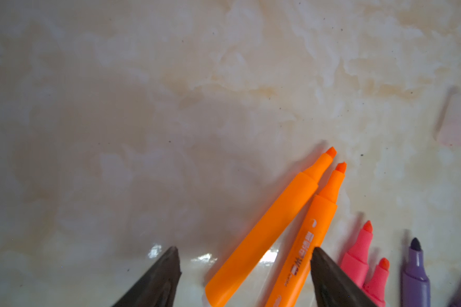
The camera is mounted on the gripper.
Suppose the purple pen at (415, 278) stays put and the orange pen at (226, 282) is blown away from it. Would the orange pen at (226, 282) drift to the right in the photo? no
To widen the gap between the purple pen at (415, 278) and the orange pen at (226, 282) by moving only the orange pen at (226, 282), should it be shoved right or left in the image? left
